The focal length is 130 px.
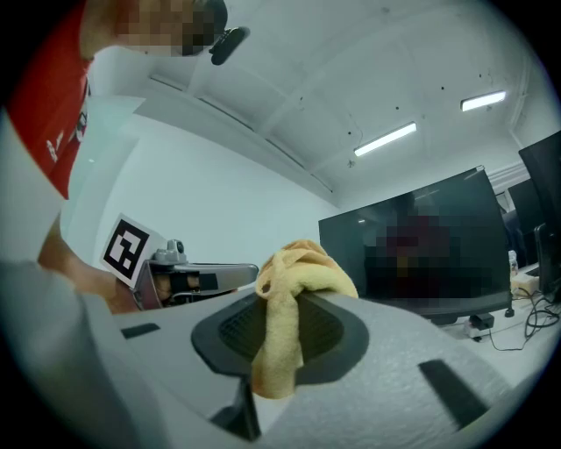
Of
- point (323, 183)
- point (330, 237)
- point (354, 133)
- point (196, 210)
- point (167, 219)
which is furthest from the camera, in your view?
point (323, 183)

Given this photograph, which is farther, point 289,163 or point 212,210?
point 289,163

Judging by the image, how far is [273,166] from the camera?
2.673 metres

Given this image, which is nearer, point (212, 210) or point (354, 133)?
point (212, 210)

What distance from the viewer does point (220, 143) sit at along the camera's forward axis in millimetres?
1957

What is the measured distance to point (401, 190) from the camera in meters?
2.487

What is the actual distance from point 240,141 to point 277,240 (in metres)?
1.970

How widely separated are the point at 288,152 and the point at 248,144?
3.399 feet

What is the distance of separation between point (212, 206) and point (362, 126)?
306.3 cm

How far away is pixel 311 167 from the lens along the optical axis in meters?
3.241

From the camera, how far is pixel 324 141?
8.660ft

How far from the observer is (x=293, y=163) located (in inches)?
117.88

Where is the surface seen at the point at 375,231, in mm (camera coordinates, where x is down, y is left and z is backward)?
(40, -322, -395)

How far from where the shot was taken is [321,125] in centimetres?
227.9

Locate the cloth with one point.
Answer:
[298, 272]

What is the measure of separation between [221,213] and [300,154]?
101.42 inches

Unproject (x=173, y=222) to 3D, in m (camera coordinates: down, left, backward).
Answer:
(0.020, 1.049, -1.071)

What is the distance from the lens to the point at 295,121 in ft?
7.413
